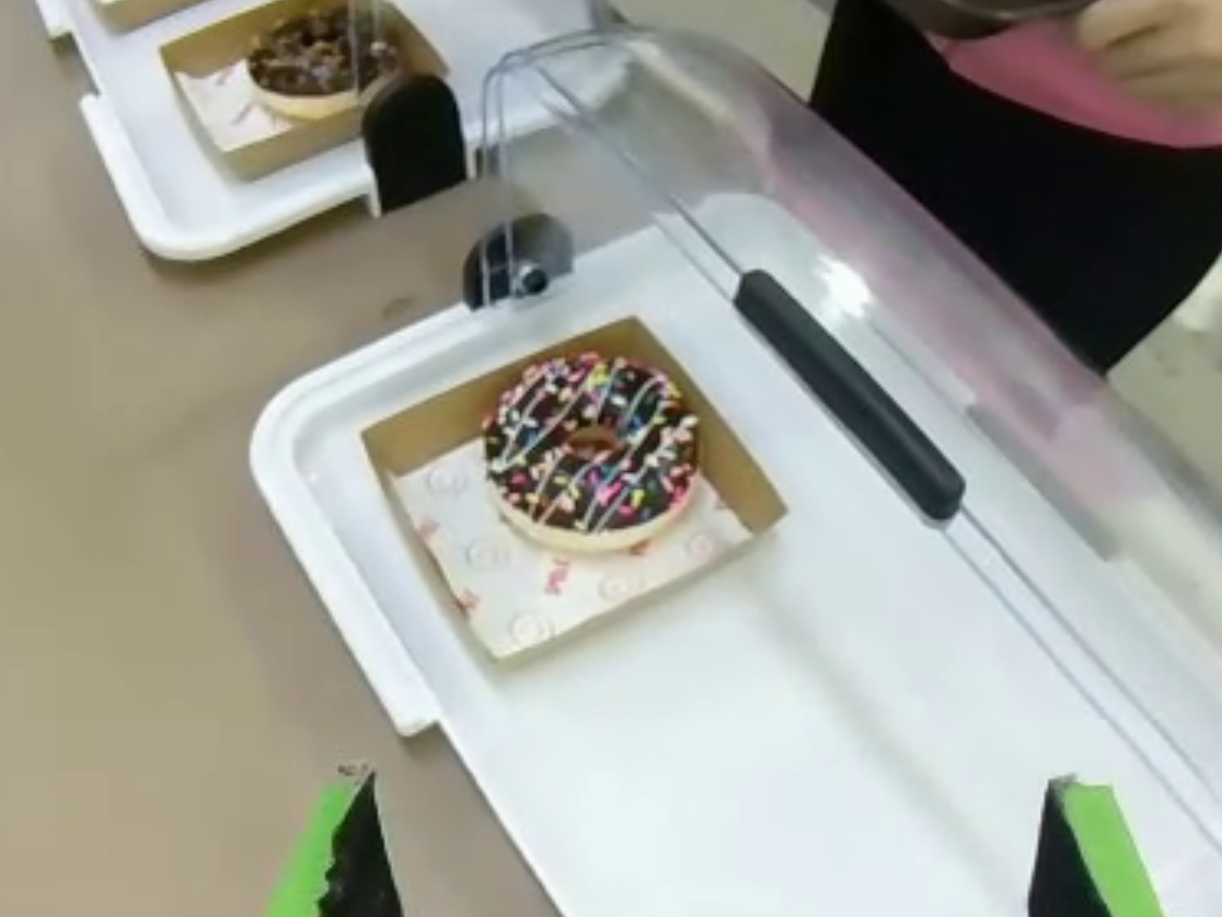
Before the grasp: does the sprinkled donut fit within a 0.14 meters grip aperture? Write 1 for yes and 0 for no. 1
Estimate depth: the sprinkled donut. about 0.51 meters
What is the direct line distance between the lid at <675, 146> and the sprinkled donut at <589, 442>? about 0.16 meters
